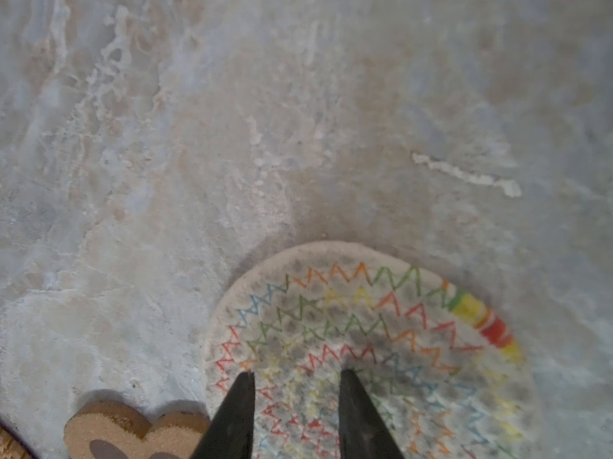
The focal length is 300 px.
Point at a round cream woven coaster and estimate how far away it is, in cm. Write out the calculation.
Location: (365, 324)
Edges: (203, 353), (522, 353)
Size in the image = 522 - 203 = 319 px
True size ~ 10.3 cm
Distance from the camera = focal length * true size / size in the image = 300 * 10.3 / 319 = 9.7 cm
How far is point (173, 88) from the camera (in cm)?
9.3
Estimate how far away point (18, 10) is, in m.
0.100
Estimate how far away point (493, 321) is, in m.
0.084
